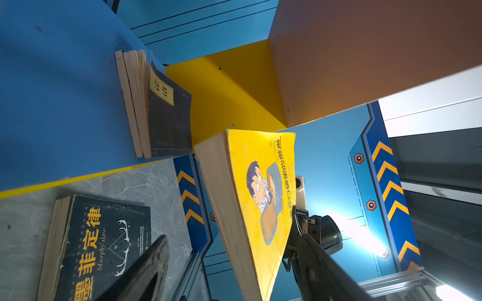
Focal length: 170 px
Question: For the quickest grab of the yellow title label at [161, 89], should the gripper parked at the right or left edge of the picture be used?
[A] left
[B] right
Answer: A

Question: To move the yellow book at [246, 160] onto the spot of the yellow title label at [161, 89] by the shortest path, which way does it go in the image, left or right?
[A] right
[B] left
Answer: B

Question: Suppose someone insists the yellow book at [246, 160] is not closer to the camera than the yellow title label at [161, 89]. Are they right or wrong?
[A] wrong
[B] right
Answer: A

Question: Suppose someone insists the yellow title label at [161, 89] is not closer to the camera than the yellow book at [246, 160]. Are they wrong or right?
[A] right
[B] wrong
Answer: A

